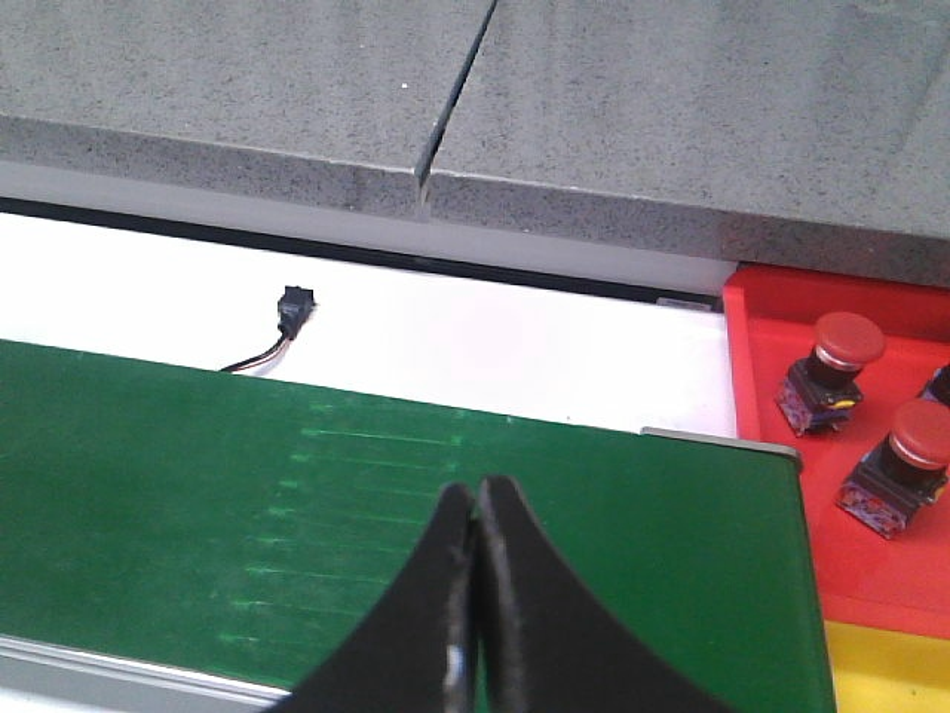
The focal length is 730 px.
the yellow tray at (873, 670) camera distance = 354 millimetres
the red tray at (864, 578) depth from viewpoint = 392 millimetres
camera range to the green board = 329 millimetres
